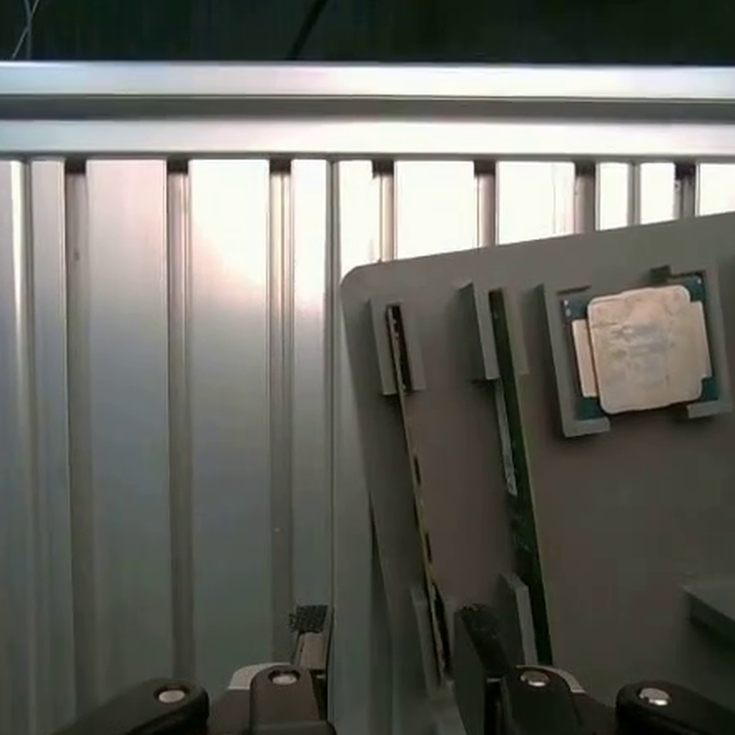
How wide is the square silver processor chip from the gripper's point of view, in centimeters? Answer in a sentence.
I'd estimate 4.8 centimetres.
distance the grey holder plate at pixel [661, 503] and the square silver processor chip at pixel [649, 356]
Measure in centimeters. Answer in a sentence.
My estimate is 5.9 centimetres.
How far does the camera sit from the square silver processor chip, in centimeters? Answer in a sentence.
The square silver processor chip sits about 23.7 centimetres away.
